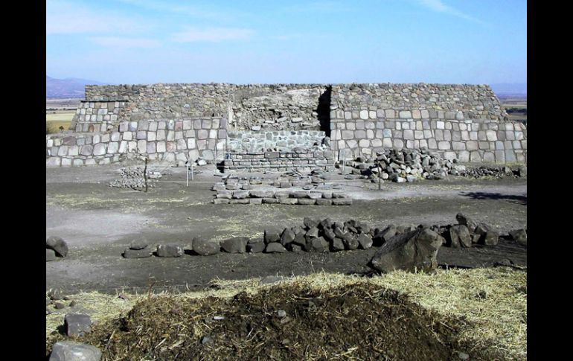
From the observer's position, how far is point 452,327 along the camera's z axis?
4.95 metres

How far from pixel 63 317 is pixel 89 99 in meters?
26.1

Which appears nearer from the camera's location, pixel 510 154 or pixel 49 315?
pixel 49 315

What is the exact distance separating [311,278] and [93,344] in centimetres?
298

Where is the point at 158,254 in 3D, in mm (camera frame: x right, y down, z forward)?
(-2120, 1224, 9273)

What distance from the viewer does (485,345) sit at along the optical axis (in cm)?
465

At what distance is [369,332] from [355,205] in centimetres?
987

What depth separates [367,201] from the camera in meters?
14.8

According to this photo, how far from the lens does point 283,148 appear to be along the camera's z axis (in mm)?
22078

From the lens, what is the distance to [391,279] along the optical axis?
6.53 m

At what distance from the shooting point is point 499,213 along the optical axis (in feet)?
43.2

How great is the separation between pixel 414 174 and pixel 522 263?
11.1m

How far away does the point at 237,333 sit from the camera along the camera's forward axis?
14.9ft

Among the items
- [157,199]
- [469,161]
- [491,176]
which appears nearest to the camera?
[157,199]

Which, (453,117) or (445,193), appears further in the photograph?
(453,117)

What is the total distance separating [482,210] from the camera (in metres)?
13.5

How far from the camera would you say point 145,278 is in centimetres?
809

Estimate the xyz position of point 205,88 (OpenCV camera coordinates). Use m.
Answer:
(-4.10, -4.61, 28.09)

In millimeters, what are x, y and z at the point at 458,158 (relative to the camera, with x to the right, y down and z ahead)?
(7241, -907, 23469)

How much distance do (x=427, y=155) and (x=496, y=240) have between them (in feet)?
36.4

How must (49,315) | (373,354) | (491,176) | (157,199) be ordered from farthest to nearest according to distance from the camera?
(491,176) → (157,199) → (49,315) → (373,354)

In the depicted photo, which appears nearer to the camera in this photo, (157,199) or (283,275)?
(283,275)

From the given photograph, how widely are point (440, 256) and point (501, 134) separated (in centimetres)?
1685
